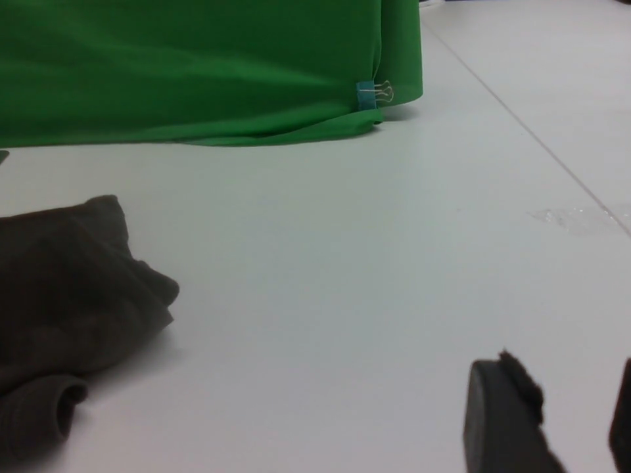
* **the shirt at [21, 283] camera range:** 13.0 in.
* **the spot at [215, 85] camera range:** 24.2 in.
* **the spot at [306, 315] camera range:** 14.8 in.
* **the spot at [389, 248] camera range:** 17.2 in.
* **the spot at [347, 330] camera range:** 14.3 in.
